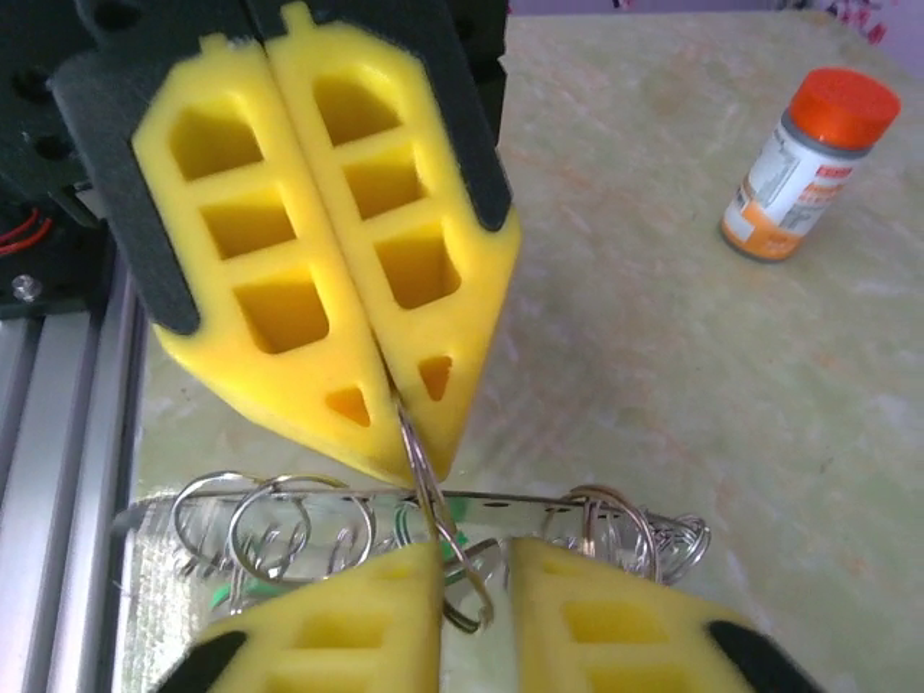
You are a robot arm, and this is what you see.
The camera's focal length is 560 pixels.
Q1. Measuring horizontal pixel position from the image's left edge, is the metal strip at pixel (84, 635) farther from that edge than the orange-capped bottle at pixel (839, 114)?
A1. no

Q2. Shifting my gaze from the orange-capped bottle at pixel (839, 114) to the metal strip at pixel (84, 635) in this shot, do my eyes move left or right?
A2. left

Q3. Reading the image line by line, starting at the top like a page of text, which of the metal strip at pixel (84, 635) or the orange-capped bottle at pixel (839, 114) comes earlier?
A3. the orange-capped bottle

